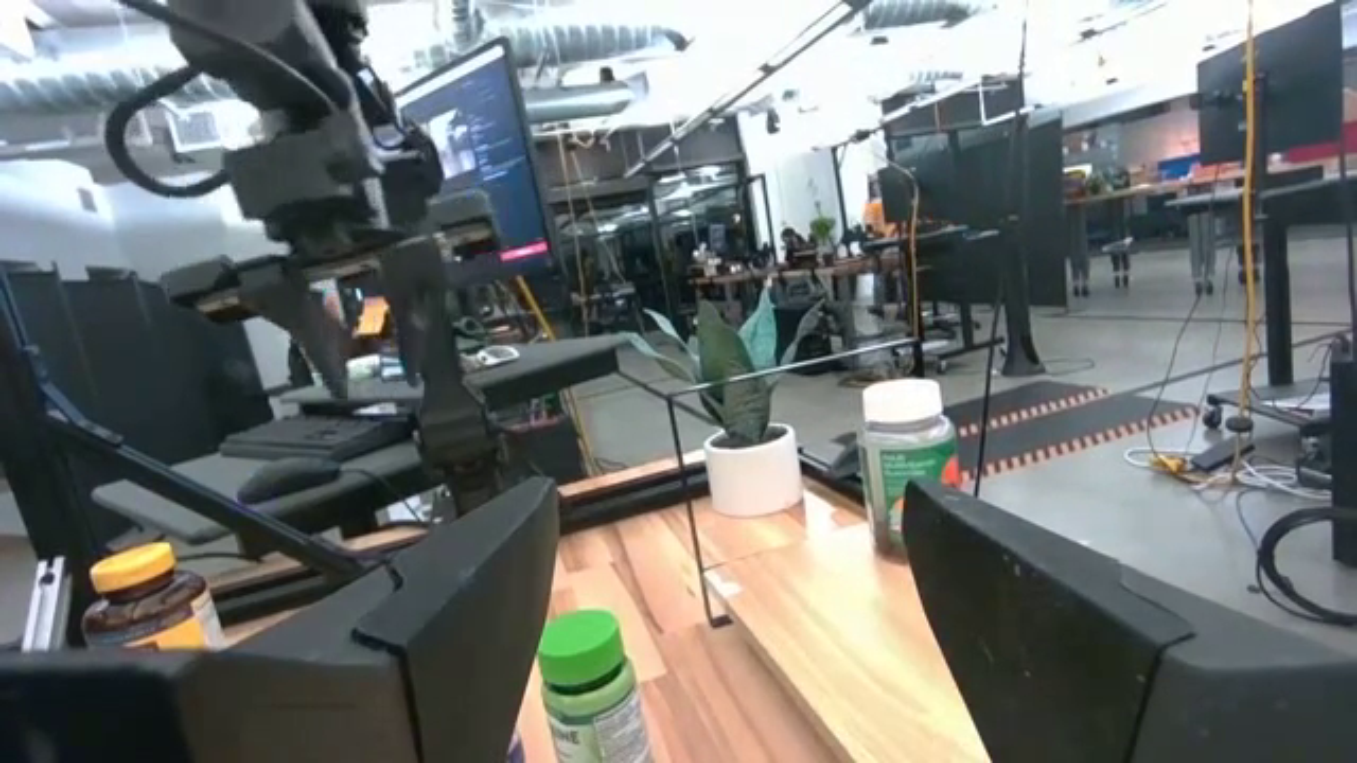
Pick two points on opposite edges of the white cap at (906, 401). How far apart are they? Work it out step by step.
Real size: about 5.0 cm
Opposite edges: (864, 401), (942, 401)
Apparent size = 942 - 864 = 78 px
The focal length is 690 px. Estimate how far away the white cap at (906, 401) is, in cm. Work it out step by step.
Depth = focal length * real size / apparent size = 690 * 5.0 / 78 = 44.2 cm
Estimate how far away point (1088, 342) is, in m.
4.08
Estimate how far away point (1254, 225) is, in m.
2.19
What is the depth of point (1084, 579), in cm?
7.1
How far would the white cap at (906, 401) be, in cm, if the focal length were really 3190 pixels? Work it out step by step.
Depth = focal length * real size / apparent size = 3190 * 5.0 / 78 = 204.5 cm
